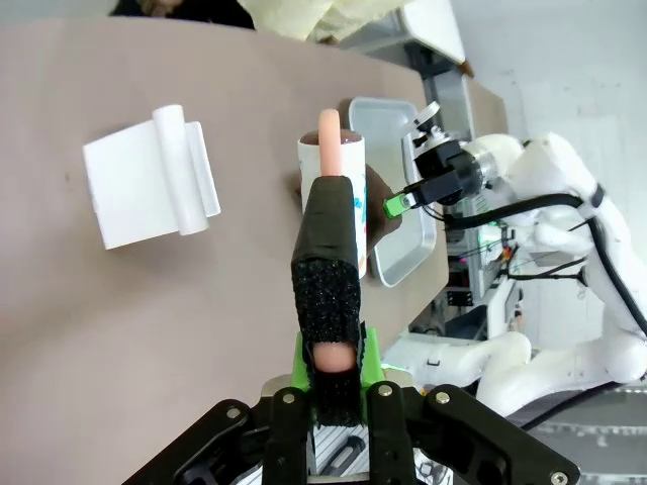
Estimate how far from the lens the table @ (153,323) is. Measure in inches. Digits only.
=> 13.6
Determine the additional camera distance of the white stand @ (153,186) over the roller @ (333,177). Measure in inches. Digits only.
=> 5.0
Does the spot at pixel (187,310) lie farther from the camera than the spot at pixel (206,440)?
=> Yes
Find the depth of the spot at pixel (223,355). Measure in inches. Digits only.
=> 16.5
In terms of distance from the camera, by what margin does the spot at pixel (376,237) exceed the spot at pixel (37,255)? Measure in inches. Digits only.
=> 7.9
At what distance from the camera does the spot at pixel (79,342) appear? Measure in inches. Digits only.
=> 11.1
